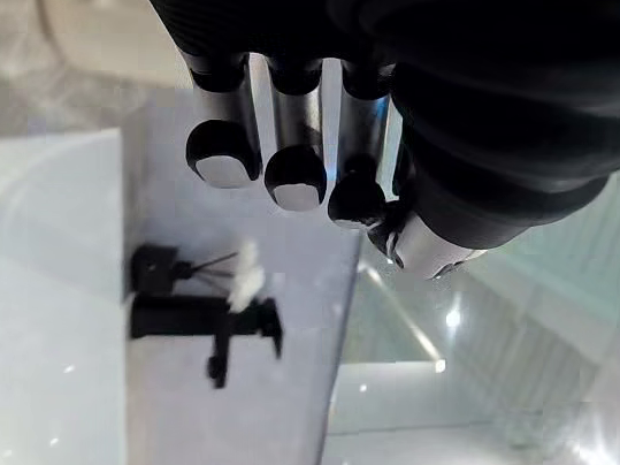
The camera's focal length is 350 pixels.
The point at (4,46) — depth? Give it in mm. 213 millimeters
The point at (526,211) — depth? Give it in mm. 60 millimeters
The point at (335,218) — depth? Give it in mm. 112 millimeters
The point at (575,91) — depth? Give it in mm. 44 millimeters
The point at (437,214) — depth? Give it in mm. 74 millimeters
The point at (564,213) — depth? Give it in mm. 60 millimeters
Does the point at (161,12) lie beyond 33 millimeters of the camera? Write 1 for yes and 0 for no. 1
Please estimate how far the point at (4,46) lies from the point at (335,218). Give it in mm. 232 millimeters
